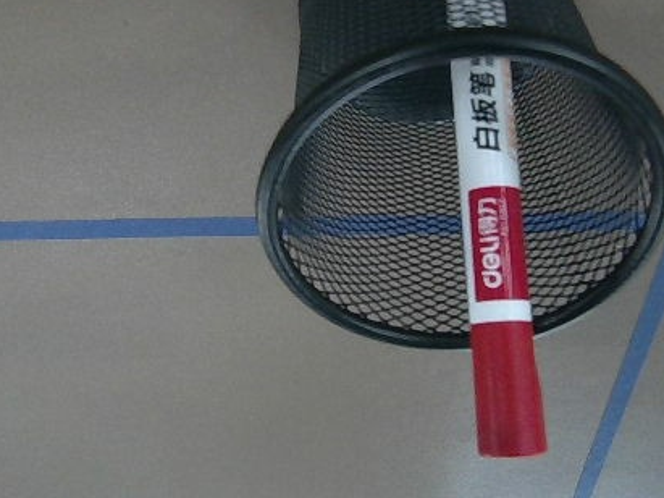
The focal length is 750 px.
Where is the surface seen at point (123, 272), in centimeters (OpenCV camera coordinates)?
(-9.0, 1.0, 32.7)

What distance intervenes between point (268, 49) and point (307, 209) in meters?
0.073

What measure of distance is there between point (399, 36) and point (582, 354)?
0.808ft

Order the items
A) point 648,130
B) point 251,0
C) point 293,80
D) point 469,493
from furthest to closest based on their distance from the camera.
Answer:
1. point 469,493
2. point 293,80
3. point 251,0
4. point 648,130

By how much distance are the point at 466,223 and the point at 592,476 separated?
318mm

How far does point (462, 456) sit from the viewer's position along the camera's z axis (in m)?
0.422

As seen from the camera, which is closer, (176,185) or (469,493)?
(176,185)

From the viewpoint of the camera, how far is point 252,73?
0.258 metres

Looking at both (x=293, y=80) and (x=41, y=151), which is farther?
(x=41, y=151)

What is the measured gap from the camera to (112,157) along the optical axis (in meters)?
0.285

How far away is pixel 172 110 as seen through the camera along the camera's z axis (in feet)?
0.883

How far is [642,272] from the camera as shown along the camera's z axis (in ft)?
1.052

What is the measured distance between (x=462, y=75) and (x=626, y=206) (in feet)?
0.172

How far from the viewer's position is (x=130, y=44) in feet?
0.825

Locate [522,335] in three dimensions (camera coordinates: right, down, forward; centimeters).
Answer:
(4.2, 1.9, 16.6)

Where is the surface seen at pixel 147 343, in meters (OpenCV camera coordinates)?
(-0.087, 0.044, 0.359)

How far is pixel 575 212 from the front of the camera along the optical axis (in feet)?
0.658

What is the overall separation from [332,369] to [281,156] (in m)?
0.222

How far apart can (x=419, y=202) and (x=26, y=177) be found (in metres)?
0.155

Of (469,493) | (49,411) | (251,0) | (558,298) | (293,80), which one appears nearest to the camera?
(558,298)

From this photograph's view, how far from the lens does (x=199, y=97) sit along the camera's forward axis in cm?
26.5

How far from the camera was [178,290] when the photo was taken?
1.095 feet

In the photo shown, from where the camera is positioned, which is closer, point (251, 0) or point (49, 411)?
point (251, 0)
